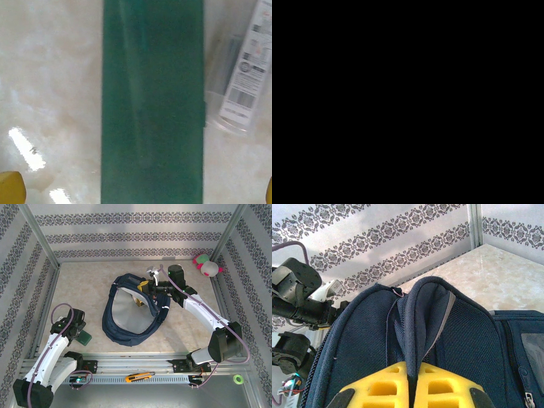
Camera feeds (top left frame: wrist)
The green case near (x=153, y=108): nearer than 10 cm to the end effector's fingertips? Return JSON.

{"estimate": true}

